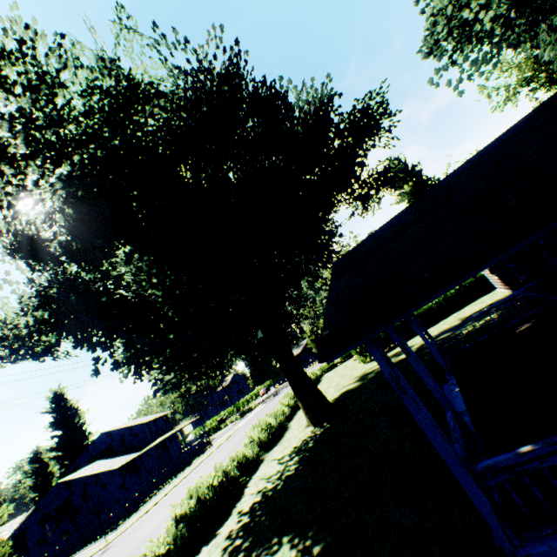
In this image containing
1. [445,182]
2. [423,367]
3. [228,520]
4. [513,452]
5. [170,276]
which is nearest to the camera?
[513,452]

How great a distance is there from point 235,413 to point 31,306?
70.0 metres

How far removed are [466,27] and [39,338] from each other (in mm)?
25572

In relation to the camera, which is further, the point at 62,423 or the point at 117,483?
the point at 62,423

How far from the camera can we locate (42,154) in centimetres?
898

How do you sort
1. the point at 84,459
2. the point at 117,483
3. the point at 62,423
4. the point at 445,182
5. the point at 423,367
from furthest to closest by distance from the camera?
the point at 62,423
the point at 84,459
the point at 117,483
the point at 445,182
the point at 423,367

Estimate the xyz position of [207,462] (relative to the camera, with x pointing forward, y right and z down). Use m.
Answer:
(27.59, -7.03, 18.24)

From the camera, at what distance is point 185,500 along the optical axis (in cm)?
1162

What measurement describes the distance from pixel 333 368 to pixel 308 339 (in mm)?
14464

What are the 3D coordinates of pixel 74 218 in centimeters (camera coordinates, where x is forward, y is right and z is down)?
(991, -727, -212)

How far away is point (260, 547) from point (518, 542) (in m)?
6.91

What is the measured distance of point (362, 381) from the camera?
765 inches

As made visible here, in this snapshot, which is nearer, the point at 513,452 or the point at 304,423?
the point at 513,452

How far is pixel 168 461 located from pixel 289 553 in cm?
4709

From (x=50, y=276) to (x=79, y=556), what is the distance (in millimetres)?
24472

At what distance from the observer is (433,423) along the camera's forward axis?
421cm

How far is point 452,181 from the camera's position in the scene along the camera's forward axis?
7.54 metres

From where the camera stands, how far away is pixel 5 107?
10375 millimetres

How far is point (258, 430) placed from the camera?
61.2 ft

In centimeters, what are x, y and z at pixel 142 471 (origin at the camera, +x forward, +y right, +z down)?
(3750, -1834, 2596)

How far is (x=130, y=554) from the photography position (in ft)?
48.1

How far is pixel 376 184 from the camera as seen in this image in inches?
805

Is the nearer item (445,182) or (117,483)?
(445,182)
